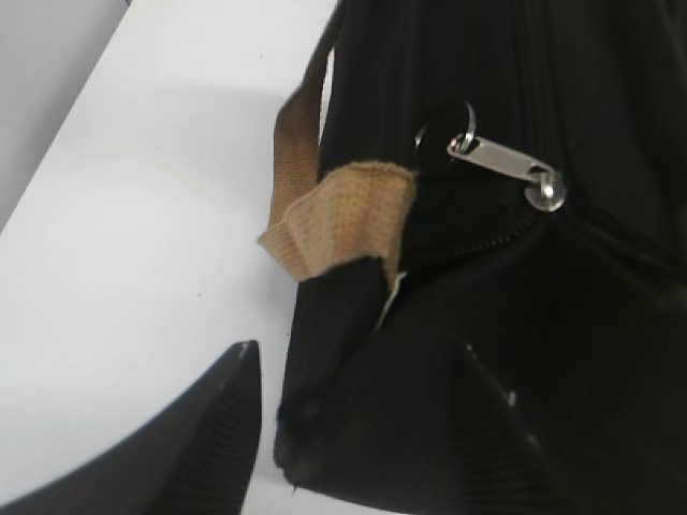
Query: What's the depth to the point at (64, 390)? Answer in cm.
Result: 25.2 centimeters.
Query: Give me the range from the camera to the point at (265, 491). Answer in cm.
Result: 23.0 centimeters.
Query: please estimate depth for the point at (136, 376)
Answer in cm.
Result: 25.2 centimeters.
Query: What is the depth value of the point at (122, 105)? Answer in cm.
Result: 31.7 centimeters.
